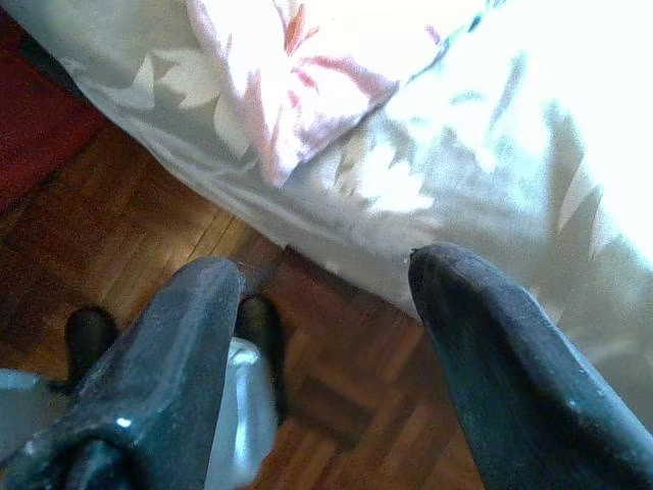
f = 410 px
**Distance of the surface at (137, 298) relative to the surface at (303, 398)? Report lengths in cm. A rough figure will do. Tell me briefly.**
About 31 cm, straight-line.

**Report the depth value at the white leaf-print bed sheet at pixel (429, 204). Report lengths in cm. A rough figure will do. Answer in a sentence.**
The white leaf-print bed sheet at pixel (429, 204) sits about 23 cm away.

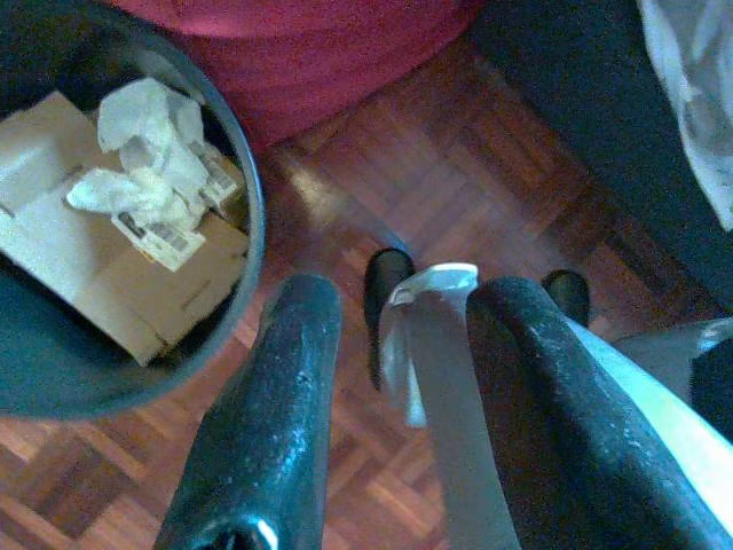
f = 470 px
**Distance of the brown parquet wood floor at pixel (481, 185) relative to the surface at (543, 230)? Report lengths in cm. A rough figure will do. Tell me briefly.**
About 11 cm, straight-line.

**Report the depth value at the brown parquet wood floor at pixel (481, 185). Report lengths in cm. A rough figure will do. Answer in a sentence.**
The brown parquet wood floor at pixel (481, 185) sits about 62 cm away.

